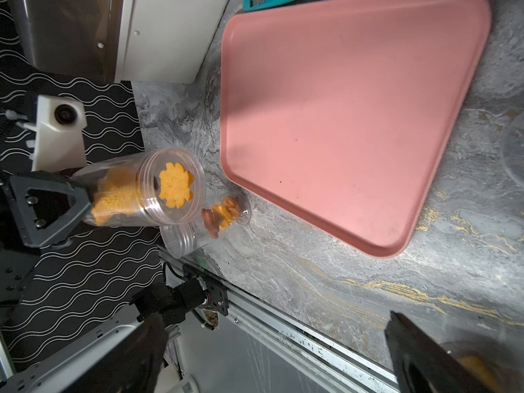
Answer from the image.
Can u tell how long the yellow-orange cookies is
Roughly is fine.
38 mm
